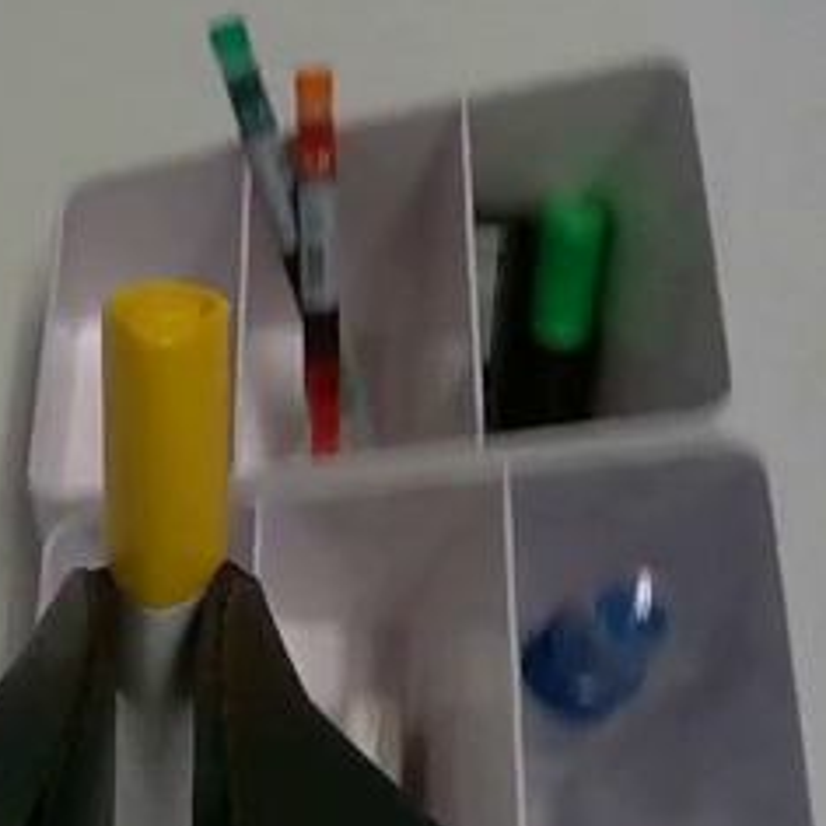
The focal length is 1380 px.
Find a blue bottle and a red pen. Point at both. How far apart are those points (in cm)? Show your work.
Blue bottle: pixel (596, 645), depth ≈ 27.0 cm
Red pen: pixel (316, 278), depth ≈ 34.9 cm
Difference across the image ≈ 9.7 cm
Depth difference = 34.9 - 27.0 = 7.9 cm
Distance = √(difference across the image² + depth difference²) = √(9.7² + 7.9²) = 12.5 cm
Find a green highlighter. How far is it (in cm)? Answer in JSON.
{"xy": [565, 267], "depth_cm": 34.9}
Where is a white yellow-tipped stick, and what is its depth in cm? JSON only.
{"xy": [166, 414], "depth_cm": 13.0}
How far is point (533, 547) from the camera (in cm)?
29.6
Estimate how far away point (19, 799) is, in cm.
8.6
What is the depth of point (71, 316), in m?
0.362
